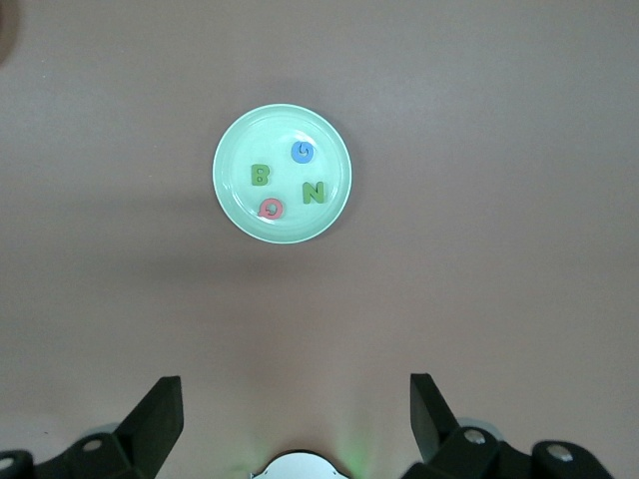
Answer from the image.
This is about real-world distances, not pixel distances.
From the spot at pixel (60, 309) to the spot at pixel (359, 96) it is 58.6 cm.
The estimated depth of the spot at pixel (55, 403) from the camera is 67.4 cm.
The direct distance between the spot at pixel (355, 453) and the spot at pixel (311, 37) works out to 69.5 cm.
